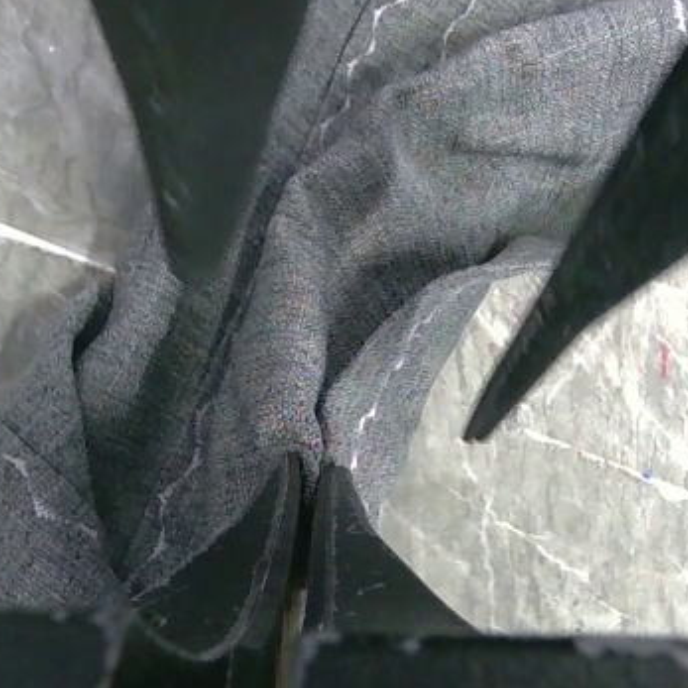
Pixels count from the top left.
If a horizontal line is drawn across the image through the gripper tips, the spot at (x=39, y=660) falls below it.
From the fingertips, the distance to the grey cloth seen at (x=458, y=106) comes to 0.134 m.
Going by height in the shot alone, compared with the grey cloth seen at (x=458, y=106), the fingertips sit lower.
